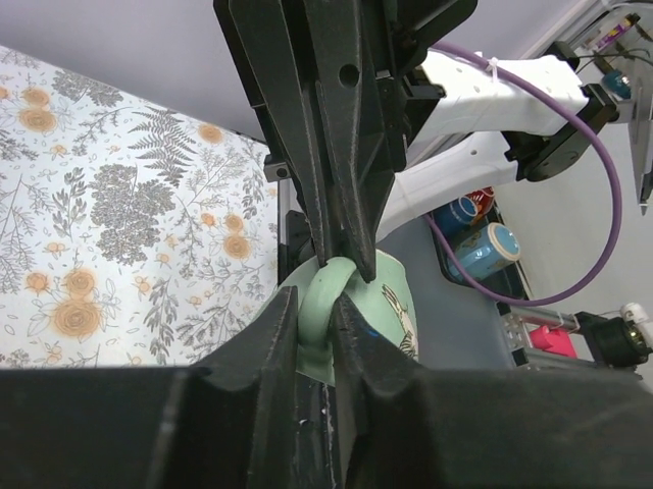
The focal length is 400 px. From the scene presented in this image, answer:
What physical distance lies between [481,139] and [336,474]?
0.43m

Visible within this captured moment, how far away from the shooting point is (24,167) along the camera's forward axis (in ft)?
1.56

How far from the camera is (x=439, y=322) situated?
71.6 cm

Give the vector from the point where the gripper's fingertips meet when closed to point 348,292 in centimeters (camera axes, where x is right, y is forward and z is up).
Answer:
(1.3, 0.3, 0.1)

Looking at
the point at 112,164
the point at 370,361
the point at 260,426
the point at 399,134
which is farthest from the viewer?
the point at 112,164

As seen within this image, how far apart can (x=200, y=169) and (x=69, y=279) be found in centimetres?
25.3

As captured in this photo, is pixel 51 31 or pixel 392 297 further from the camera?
pixel 51 31

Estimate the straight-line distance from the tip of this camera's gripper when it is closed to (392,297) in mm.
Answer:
36

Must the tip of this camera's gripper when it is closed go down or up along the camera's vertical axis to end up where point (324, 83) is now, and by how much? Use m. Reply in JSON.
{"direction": "up", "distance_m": 0.084}

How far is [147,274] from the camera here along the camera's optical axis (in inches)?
19.13

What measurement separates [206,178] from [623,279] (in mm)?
1205

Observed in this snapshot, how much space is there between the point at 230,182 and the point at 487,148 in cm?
37.6

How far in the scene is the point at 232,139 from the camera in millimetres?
684

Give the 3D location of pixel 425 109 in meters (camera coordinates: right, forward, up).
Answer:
(0.083, 0.309, 0.108)

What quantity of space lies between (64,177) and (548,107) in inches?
21.57

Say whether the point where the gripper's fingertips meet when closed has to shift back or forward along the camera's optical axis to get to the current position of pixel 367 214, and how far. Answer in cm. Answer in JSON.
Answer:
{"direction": "forward", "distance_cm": 2.3}

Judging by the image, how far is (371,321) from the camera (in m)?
0.15

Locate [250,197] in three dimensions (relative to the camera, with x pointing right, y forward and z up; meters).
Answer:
(-0.108, 0.637, 0.081)

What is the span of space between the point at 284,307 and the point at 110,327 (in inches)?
15.35

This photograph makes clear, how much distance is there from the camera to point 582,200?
1.34 metres

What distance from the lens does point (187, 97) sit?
2.197 ft

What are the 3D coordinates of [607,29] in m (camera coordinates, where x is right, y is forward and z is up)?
(0.443, 0.606, 0.336)

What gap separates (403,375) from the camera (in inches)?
2.80

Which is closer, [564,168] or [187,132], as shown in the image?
[564,168]

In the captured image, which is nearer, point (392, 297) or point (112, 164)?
point (392, 297)

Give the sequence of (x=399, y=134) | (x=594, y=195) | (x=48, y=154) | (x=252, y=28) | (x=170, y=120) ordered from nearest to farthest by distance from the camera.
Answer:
(x=252, y=28) → (x=399, y=134) → (x=48, y=154) → (x=170, y=120) → (x=594, y=195)

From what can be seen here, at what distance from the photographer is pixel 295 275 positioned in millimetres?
170
